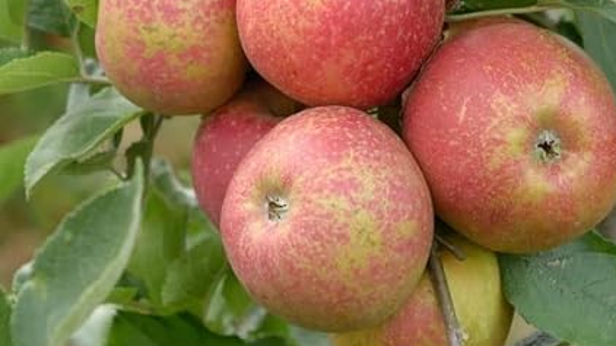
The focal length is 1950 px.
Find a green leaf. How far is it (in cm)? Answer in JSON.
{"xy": [75, 273], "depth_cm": 56.3}
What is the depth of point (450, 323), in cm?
65.2
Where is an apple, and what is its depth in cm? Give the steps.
Position in the image: (517, 137)
Endpoints: (456, 35), (572, 237)
Span in pixels = sqrt((572 - 456)^2 + (237 - 35)^2) = 233 px
Real span ≈ 7.8 cm
Depth = focal length * real span / span in pixels = 1950 * 7.8 / 233 = 65.3 cm
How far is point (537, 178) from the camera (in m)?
0.646
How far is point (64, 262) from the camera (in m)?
0.566
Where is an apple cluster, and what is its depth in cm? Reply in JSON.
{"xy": [329, 132], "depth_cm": 63.8}
